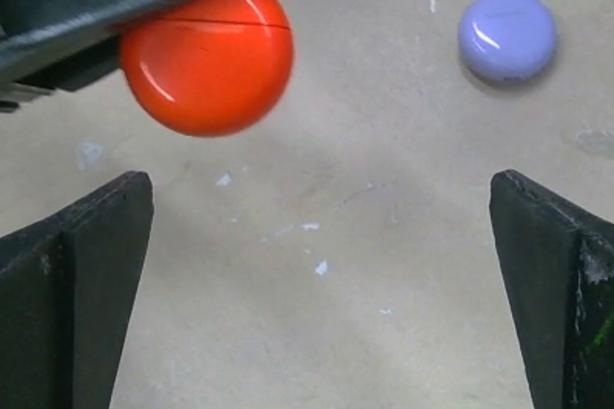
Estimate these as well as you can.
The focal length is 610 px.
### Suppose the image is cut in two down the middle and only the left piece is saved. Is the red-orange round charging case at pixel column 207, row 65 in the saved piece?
Yes.

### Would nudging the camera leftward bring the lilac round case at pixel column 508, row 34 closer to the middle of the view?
No.

